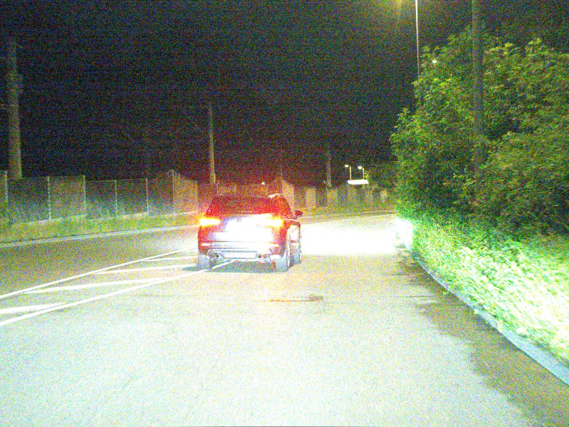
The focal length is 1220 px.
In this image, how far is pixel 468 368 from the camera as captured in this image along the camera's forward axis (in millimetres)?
11212

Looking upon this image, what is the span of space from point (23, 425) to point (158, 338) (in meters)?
4.92

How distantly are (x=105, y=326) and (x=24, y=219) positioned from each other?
26.4 metres

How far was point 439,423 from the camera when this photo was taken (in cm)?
845

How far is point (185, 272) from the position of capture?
948 inches

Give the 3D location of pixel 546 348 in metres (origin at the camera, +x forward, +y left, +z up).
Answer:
(11.45, -2.46, -1.25)

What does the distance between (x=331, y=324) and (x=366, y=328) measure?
1.97ft

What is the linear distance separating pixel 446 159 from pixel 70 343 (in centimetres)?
1610

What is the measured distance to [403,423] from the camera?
28.0 ft

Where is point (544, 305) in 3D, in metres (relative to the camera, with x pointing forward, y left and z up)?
(11.79, -2.51, -0.88)

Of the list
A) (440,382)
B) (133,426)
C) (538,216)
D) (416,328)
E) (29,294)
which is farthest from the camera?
(29,294)

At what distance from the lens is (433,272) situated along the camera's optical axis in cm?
2464

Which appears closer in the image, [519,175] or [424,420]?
[424,420]

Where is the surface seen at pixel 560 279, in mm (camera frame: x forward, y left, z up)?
(11804, -2665, -635)

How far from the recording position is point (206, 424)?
329 inches

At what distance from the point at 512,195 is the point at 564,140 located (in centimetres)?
132

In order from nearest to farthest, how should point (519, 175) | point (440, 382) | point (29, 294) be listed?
1. point (440, 382)
2. point (519, 175)
3. point (29, 294)

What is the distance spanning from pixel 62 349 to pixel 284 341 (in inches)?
94.0

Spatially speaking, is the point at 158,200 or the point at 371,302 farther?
the point at 158,200

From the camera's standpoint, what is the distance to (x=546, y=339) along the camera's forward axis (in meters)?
11.6

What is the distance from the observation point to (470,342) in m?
13.1

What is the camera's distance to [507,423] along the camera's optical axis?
8.60 m

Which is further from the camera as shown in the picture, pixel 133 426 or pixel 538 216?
pixel 538 216
